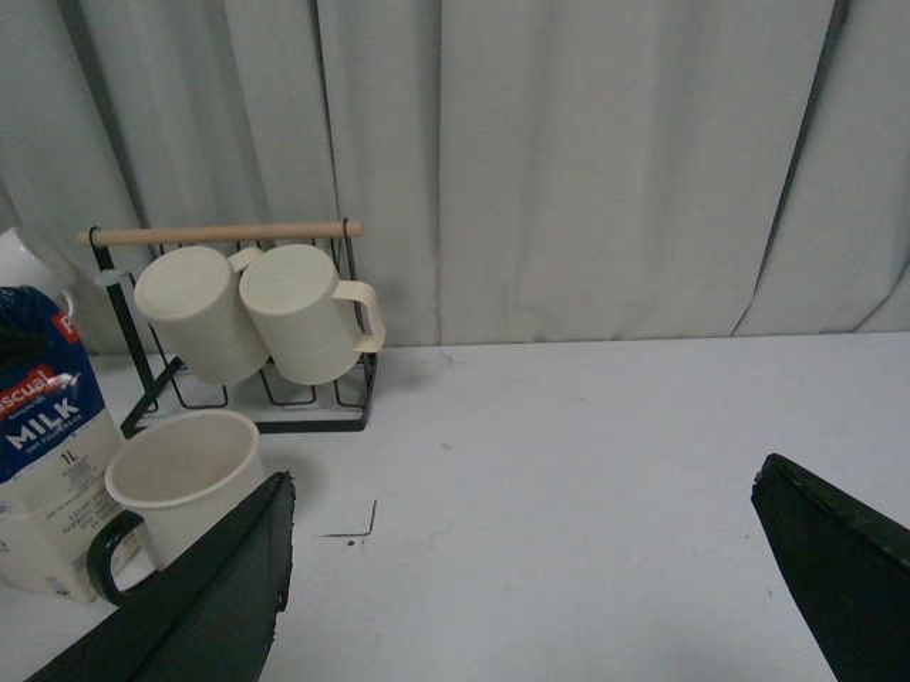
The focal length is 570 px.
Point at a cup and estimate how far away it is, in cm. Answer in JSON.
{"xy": [299, 301], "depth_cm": 42.2}
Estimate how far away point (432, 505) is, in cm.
44.2
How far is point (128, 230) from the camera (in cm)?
47.6
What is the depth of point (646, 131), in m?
0.500
